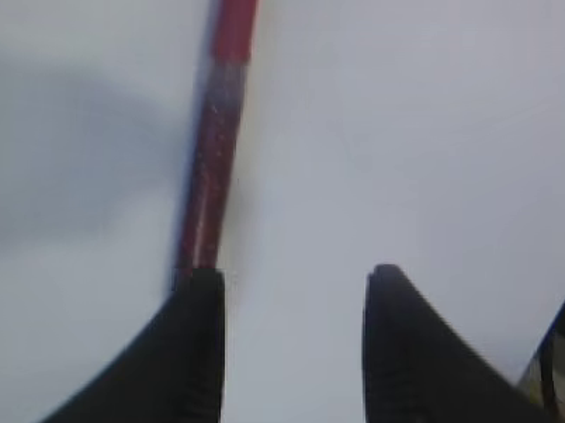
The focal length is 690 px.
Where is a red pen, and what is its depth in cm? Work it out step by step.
Pixel: (231, 49)
Edge pixels: (200, 121), (237, 127)
Size in pixels = √((237 - 200)² + (127 - 121)²) = 37 px
Actual size ≈ 1.2 cm
Distance from the camera = focal length · actual size / size in pixels = 690 · 1.2 / 37 = 22.4 cm
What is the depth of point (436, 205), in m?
0.249
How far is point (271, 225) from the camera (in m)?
0.243
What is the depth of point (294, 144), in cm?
23.7
